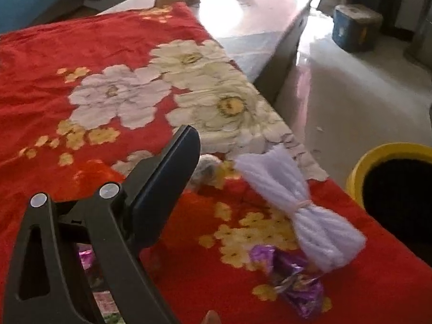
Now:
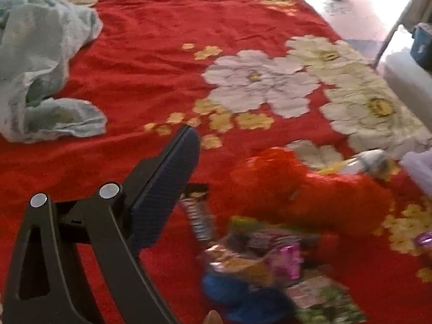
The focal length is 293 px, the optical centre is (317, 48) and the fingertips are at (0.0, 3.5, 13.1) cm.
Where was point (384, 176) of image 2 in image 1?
[213, 183]
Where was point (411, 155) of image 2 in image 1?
[246, 157]
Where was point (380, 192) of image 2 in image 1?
[194, 202]
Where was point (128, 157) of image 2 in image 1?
[7, 180]
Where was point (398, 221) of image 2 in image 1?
[233, 231]
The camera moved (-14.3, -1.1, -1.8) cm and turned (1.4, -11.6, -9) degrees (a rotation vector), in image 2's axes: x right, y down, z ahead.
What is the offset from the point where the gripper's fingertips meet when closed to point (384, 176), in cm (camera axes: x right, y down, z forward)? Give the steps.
Same point in image 1: (213, 183)
Lens distortion: too large to triangulate
Depth ≈ 29.0 cm
Right of the camera ≈ 7.3 cm
Down from the camera ≈ 13.9 cm
Offset = (right, down, depth) - fingertips = (7.3, 13.9, 29.0) - (0.0, 3.5, 13.1) = (7.3, 10.4, 15.9) cm
Between the fingers? no
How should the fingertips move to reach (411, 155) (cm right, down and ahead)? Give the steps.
Same point in image 1: (246, 157)
Lens distortion: too large to triangulate
Depth ≈ 31.6 cm
Right of the camera ≈ 11.1 cm
Down from the camera ≈ 12.5 cm
Offset = (right, down, depth) - fingertips = (11.1, 12.5, 31.6) - (0.0, 3.5, 13.1) = (11.1, 9.0, 18.5) cm
Between the fingers? no
